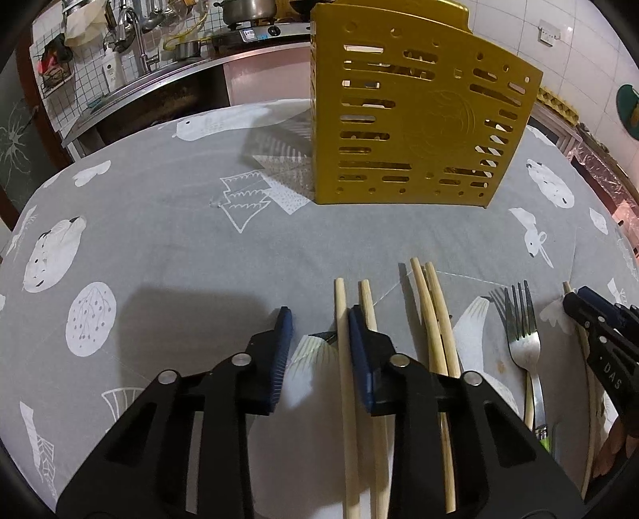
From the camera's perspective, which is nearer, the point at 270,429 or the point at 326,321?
the point at 270,429

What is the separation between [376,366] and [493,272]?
121mm

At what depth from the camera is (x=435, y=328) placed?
0.112 m

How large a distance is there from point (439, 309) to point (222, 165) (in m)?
0.198

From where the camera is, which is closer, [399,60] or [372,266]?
[399,60]

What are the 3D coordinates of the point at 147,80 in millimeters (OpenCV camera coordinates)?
(-678, -684, 604)

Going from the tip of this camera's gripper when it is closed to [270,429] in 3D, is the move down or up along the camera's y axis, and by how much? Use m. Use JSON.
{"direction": "down", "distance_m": 0.047}

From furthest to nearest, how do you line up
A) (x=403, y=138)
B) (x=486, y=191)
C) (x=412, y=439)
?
1. (x=486, y=191)
2. (x=403, y=138)
3. (x=412, y=439)

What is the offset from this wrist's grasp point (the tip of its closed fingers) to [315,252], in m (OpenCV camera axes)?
(-0.002, -0.036, 0.017)

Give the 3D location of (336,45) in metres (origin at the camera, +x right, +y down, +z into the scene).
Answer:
(0.008, -0.099, 0.086)

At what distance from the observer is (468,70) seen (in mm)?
89

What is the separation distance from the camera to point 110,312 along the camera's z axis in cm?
11.7

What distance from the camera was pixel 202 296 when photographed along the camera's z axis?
129 mm

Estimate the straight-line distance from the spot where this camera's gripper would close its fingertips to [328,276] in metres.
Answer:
0.024

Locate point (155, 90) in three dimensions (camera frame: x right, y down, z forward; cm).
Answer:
(-57.6, -57.7, 57.9)

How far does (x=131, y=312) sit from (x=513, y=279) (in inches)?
10.19

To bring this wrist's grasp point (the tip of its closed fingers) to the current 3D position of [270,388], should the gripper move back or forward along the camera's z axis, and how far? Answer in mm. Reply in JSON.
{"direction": "back", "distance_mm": 64}

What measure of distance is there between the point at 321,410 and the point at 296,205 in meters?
0.128

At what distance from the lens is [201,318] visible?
0.399 feet

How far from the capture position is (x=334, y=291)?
134 millimetres

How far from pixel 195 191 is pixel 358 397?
182 millimetres

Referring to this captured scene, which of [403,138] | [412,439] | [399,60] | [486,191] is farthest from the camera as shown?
[486,191]

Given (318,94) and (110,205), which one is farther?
(110,205)

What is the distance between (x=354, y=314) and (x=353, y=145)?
95 millimetres

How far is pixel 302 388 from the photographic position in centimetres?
10.5

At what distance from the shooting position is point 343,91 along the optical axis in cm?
10.7

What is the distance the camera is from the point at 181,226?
156 millimetres
